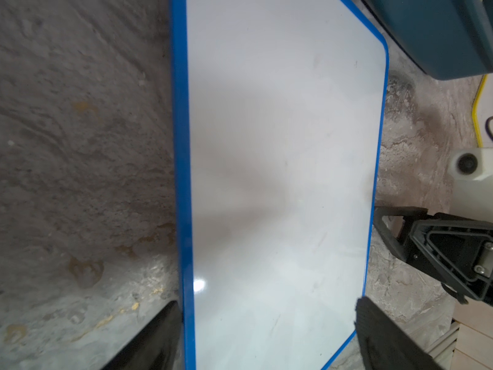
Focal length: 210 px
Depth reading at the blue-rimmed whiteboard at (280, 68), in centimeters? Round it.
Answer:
13 cm
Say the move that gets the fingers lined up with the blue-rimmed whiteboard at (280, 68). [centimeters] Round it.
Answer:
1 cm to the right / 9 cm up
